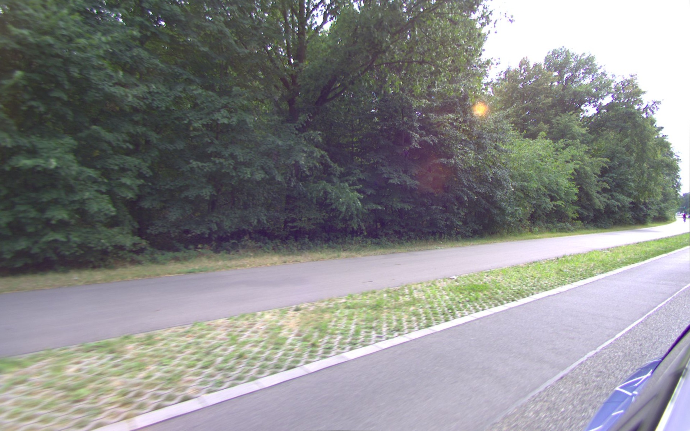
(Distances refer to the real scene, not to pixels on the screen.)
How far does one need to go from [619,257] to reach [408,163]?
8.36m

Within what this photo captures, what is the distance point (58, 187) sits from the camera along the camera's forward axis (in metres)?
7.76

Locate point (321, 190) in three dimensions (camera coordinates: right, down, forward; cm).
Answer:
(-80, -87, 1506)

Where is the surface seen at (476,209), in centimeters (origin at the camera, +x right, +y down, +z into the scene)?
(772, -12, 2027)

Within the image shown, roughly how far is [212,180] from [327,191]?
4.06m

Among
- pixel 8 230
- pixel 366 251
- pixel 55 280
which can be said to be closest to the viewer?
pixel 55 280

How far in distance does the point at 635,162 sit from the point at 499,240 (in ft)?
104

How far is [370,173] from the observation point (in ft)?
52.0

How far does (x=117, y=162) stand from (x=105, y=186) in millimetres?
655

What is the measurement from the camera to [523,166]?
68.3 feet

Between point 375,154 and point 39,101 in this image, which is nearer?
point 39,101

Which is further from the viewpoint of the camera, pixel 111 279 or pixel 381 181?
pixel 381 181

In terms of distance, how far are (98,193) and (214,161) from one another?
3584 mm

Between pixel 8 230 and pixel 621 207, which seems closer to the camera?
pixel 8 230

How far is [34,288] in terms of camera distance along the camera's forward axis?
6409mm

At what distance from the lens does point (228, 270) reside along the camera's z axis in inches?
330

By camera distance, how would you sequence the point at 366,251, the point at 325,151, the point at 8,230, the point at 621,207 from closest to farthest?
the point at 8,230
the point at 366,251
the point at 325,151
the point at 621,207

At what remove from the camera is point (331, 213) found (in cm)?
1543

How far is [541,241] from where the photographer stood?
55.3 ft

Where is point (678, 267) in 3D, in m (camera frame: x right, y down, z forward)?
(9.48, 1.51, 10.01)

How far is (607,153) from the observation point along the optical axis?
3441cm

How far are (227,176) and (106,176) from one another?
348 cm

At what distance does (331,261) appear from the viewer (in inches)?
394
